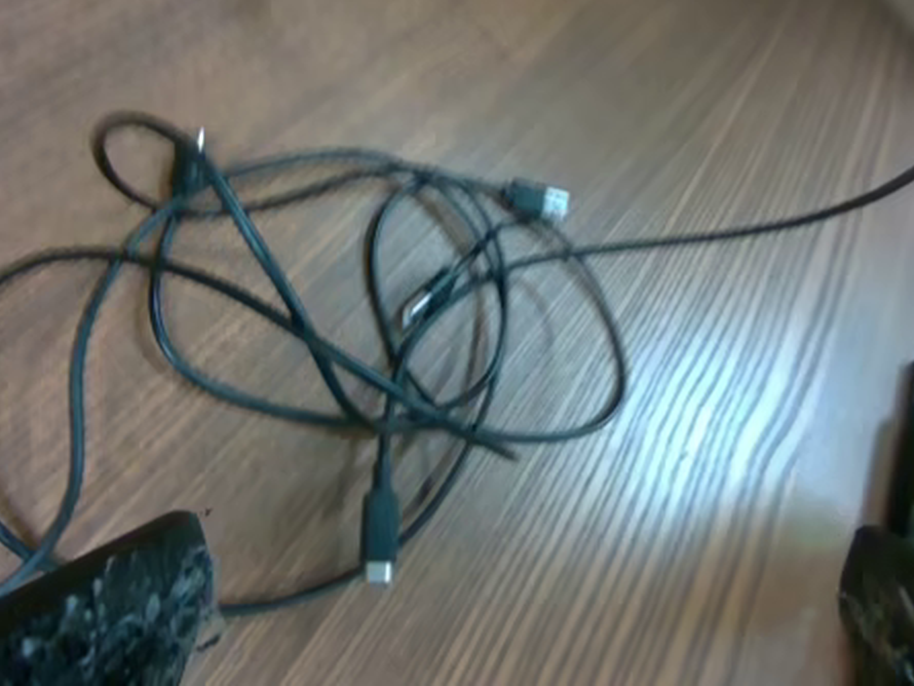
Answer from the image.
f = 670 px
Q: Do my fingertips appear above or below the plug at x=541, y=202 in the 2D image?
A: The fingertips appear below the plug at x=541, y=202 in the 2D image.
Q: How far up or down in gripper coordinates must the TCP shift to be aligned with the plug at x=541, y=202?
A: For the arm to point straight at the plug at x=541, y=202, its up/down shift in the gripper's own frame is 2.3 cm down.
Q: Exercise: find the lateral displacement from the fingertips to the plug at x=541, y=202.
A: The off-center distance of the plug at x=541, y=202 from the gripper centerline is 0.3 cm right.
